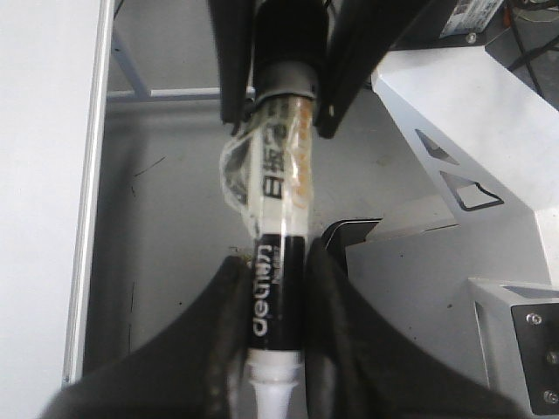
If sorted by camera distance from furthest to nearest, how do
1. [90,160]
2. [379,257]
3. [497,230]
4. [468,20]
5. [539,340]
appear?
[379,257]
[497,230]
[90,160]
[468,20]
[539,340]

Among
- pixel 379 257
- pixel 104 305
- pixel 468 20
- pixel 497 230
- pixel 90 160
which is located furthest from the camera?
pixel 104 305

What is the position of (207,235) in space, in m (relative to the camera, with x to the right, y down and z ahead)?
(-0.184, 0.114, 1.079)

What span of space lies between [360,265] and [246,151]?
0.714 meters

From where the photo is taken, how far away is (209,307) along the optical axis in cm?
9.3

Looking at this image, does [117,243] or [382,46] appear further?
[117,243]

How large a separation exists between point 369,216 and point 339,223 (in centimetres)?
10.7

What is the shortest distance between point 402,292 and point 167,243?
625 mm

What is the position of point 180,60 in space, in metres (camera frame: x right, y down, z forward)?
(-0.283, -0.367, 1.220)

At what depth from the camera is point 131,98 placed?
1100 millimetres

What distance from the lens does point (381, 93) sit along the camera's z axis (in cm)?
40.5

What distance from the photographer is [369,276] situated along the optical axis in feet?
2.515

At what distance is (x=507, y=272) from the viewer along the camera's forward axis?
1.511 feet

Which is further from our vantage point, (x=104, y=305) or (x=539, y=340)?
(x=104, y=305)

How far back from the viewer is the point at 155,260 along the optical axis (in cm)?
105.8

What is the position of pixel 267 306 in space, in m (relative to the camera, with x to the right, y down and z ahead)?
(-0.003, 0.031, 0.114)

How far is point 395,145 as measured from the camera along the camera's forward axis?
1.166 m

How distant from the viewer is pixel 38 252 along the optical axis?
0.365 m

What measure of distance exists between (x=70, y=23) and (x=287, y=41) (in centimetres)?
40.1

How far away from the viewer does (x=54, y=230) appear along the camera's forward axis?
381 millimetres

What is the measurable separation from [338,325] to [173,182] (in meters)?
1.078

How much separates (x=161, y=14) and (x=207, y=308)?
4.402ft

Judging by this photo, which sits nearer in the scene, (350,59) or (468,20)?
(350,59)
